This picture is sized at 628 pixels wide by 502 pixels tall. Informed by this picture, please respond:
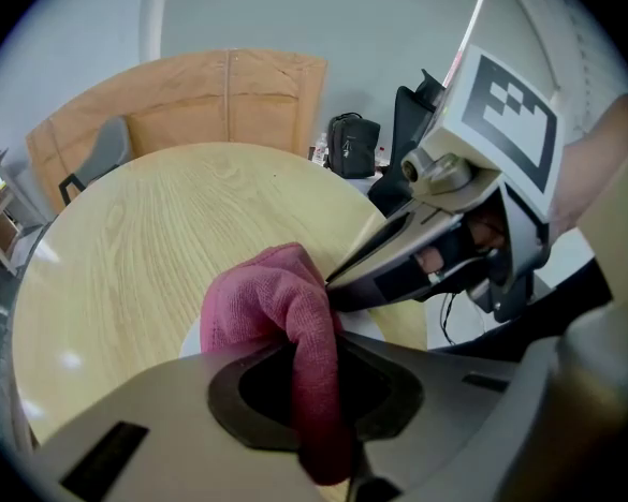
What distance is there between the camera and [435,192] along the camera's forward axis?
0.292 feet

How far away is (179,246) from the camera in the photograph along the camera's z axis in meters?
0.139

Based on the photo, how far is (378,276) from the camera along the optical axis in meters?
0.090

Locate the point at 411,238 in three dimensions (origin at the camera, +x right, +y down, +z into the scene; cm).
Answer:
(5.2, -0.6, 7.9)

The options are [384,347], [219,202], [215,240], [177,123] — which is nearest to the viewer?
[384,347]

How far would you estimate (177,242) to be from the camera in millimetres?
140

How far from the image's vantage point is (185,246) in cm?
14.1

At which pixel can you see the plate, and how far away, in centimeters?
[190,341], 9.1 centimeters

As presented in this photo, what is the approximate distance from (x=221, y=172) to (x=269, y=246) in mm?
181

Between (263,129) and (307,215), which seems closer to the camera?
(307,215)

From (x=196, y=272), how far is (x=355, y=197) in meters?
0.262

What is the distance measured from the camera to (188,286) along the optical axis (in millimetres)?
119

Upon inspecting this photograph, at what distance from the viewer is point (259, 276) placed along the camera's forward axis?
3.82 inches

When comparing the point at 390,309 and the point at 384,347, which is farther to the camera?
the point at 390,309

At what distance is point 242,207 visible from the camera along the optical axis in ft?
0.637

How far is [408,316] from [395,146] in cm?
80.7

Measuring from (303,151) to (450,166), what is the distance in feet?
2.848

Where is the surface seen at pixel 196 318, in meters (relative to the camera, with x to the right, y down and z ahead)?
(-0.093, 0.054, 0.106)
